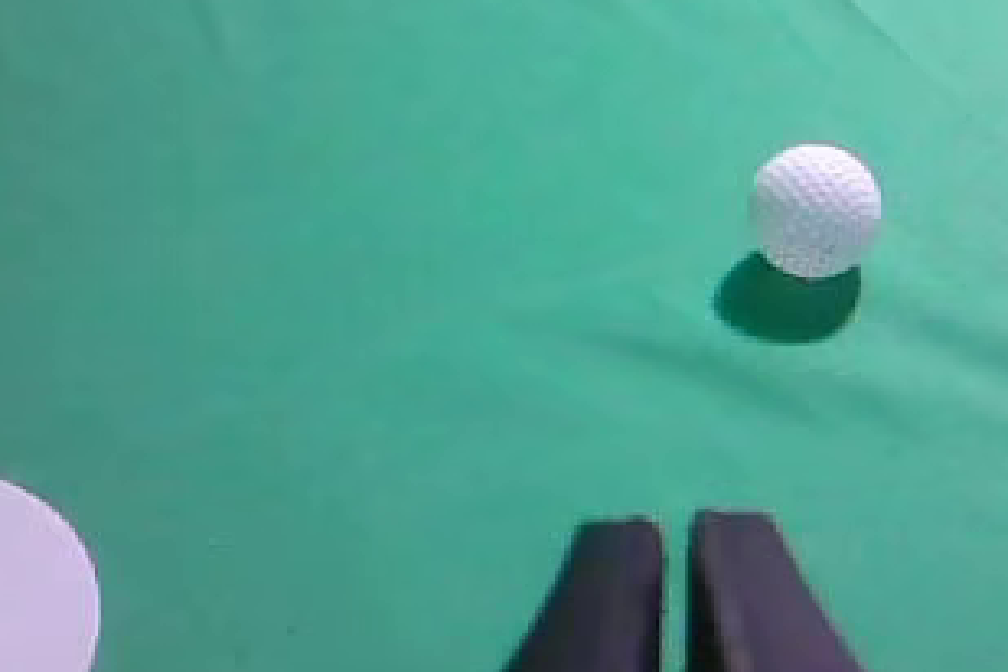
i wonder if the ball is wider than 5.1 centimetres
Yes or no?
no
